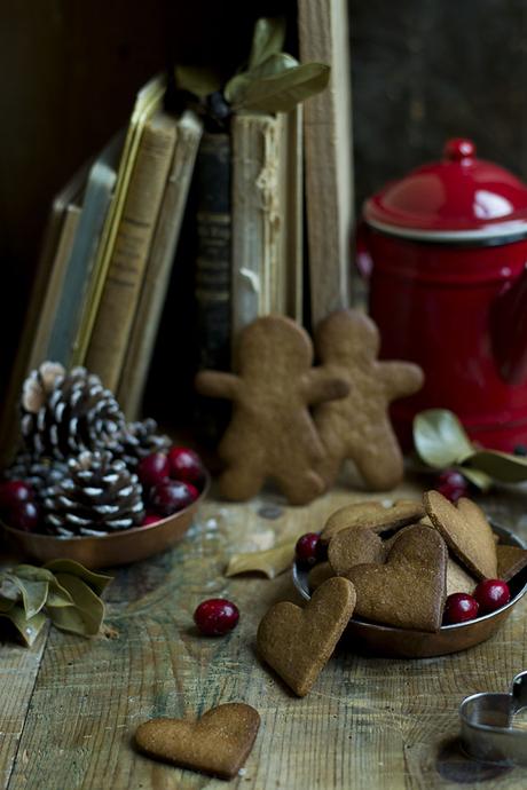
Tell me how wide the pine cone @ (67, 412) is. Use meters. 0.047 meters
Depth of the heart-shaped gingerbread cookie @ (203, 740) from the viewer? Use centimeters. 65.5 centimeters
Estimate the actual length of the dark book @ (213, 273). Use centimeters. 17.1 centimeters
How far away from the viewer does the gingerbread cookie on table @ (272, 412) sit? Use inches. 33.0 inches
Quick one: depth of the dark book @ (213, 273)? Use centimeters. 85.6 centimeters
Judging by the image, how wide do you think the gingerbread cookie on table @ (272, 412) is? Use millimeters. 81 millimeters
